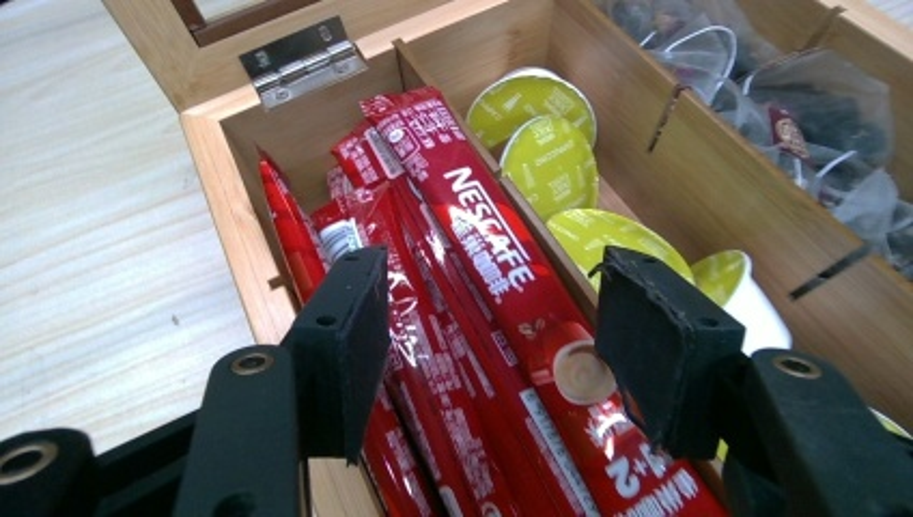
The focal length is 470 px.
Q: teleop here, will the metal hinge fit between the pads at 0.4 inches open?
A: No.
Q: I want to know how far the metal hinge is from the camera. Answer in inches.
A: 7 inches.
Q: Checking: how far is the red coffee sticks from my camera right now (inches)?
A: 5 inches.
